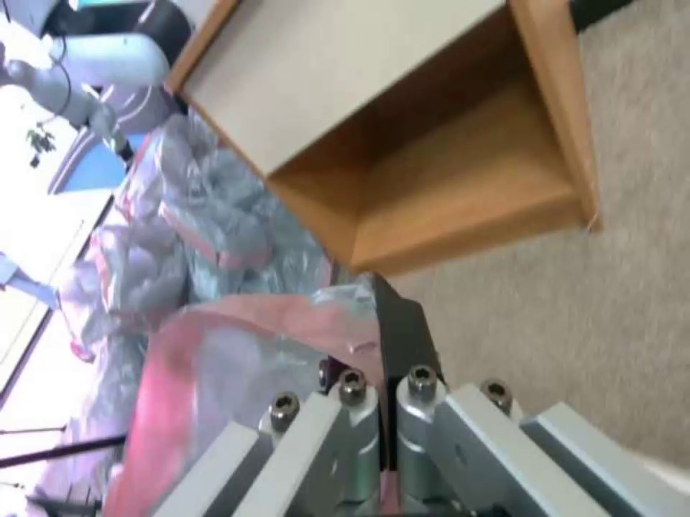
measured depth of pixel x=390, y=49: 0.381 m.
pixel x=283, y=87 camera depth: 0.436 m.
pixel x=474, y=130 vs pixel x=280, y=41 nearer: Pixel x=280, y=41.
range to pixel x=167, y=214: 0.831 m.
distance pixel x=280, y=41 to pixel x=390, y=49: 0.124 m.
